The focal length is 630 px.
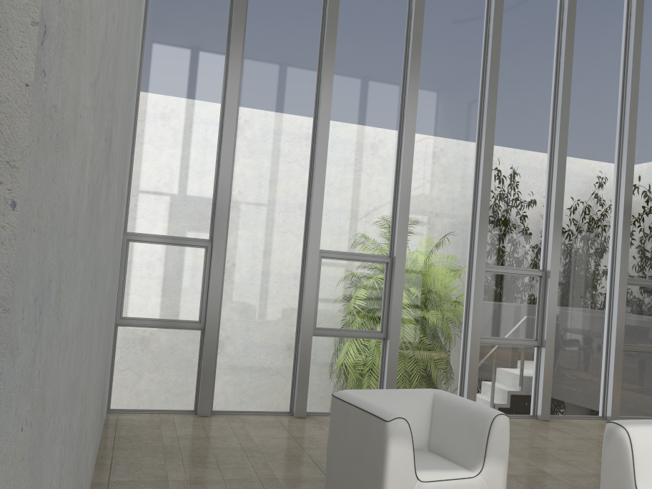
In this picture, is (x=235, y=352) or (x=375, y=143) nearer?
(x=235, y=352)

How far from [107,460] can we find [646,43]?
7.24 meters

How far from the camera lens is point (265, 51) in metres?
6.18

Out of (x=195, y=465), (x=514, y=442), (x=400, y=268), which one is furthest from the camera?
(x=400, y=268)

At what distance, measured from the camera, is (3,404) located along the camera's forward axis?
89 centimetres

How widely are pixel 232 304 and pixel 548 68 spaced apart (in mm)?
4354

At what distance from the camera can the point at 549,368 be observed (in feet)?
22.6

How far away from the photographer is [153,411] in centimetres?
581

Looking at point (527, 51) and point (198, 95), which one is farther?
point (527, 51)

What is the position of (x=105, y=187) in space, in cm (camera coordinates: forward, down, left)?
(265, -24, 92)

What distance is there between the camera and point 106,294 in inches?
141

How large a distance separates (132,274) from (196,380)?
3.77 ft

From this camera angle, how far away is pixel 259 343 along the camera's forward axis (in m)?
6.10

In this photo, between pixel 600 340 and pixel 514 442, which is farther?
pixel 600 340

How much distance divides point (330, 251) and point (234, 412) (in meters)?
1.81

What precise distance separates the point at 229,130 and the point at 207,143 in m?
0.25

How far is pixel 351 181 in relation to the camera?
6.40 m

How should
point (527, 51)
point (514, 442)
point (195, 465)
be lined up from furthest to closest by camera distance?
point (527, 51) → point (514, 442) → point (195, 465)

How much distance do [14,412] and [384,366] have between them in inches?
221

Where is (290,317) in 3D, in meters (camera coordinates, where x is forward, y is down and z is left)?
(6.20, 0.72, 0.35)

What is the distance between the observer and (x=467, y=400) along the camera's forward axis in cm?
378

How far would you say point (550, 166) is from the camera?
23.1 feet

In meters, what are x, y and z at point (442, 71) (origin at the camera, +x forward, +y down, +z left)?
(6.71, -1.83, -1.23)
